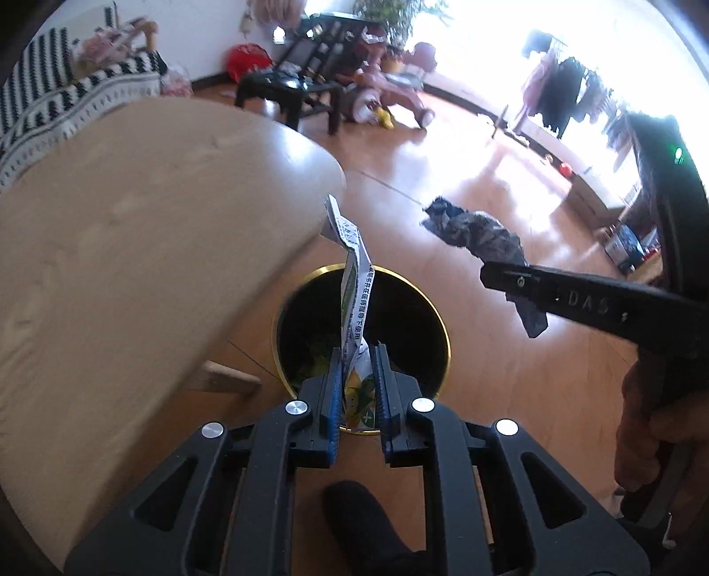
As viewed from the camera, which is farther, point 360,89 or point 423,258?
point 360,89

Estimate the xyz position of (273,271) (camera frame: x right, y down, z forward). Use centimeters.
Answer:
(-4.8, -1.0, 15.3)

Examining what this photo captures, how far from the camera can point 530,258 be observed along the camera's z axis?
1.066 meters

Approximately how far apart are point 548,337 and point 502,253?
89.3cm

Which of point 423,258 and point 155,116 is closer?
point 155,116

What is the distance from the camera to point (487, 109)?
7.585ft

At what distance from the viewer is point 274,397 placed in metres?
0.523

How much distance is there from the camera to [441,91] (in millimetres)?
2416

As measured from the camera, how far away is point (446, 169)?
1.294 metres

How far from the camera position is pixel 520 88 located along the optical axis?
1.528 meters

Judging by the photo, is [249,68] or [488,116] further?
[488,116]

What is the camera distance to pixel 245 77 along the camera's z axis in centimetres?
88.7

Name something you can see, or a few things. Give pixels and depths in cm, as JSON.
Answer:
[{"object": "round light wood table", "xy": [133, 248], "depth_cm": 13.4}]

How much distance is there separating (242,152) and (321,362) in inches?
15.91

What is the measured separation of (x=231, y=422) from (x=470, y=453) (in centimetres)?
54.9

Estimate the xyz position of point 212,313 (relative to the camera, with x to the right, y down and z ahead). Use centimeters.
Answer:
(-7.5, 1.3, 12.7)

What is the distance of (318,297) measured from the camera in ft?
1.425

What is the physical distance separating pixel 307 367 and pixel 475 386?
0.450 meters
